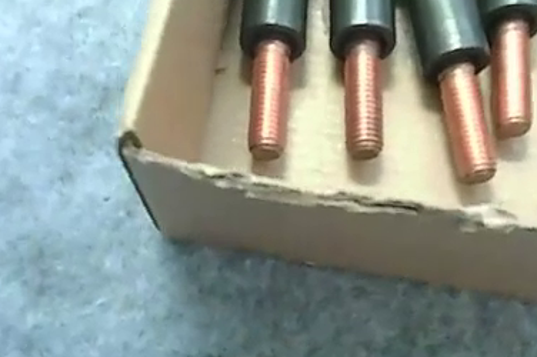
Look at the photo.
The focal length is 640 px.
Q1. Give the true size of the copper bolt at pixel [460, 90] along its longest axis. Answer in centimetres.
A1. About 3.1 cm.

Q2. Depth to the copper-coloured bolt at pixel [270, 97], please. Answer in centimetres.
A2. About 16.4 cm.

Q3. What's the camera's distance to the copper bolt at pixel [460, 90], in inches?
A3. About 6.5 in.

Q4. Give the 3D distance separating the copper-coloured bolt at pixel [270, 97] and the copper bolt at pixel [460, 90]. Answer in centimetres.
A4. About 4.9 cm.

